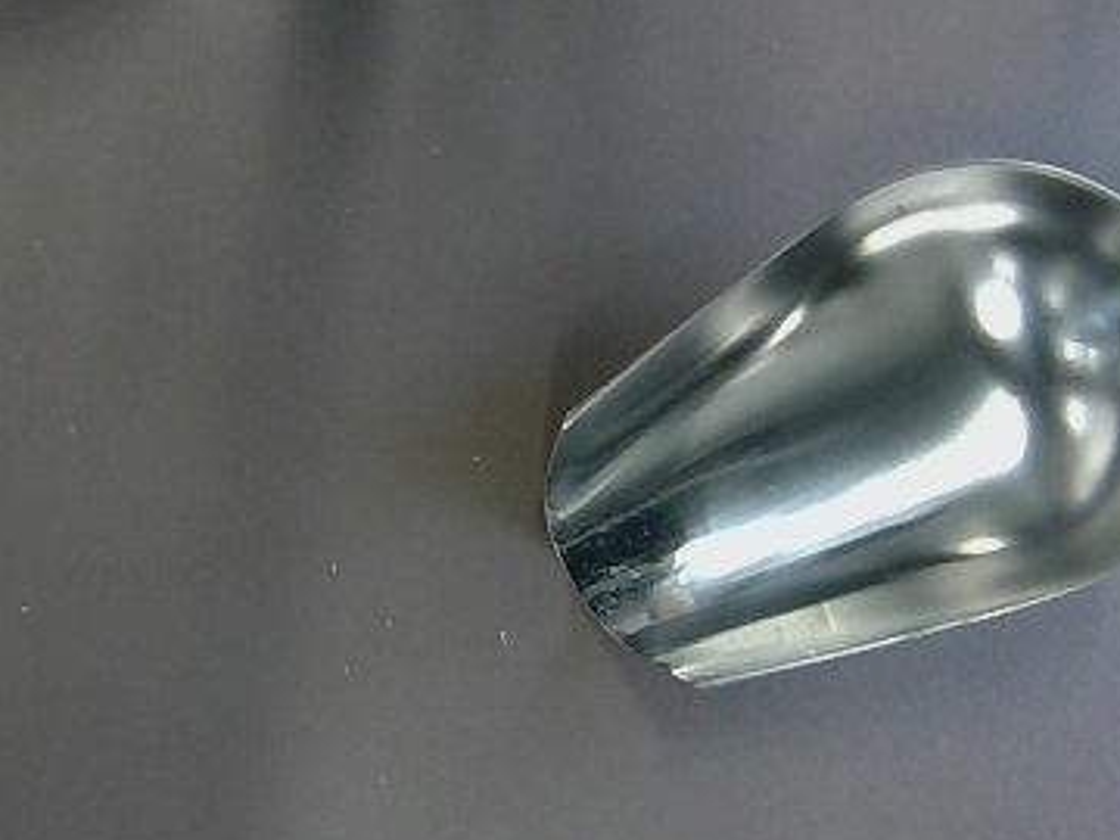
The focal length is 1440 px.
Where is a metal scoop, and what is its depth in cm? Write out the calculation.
Location: (944, 412)
Endpoints: (892, 187), (1030, 601)
Span in the image = √((1030 - 892)² + (601 - 187)²) = 436 px
Physical span ≈ 9.9 cm
Distance from the camera = focal length · physical span / span in the image = 1440 · 9.9 / 436 = 32.7 cm
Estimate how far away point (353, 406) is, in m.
0.35
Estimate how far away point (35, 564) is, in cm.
34.6
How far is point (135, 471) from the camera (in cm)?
34.9
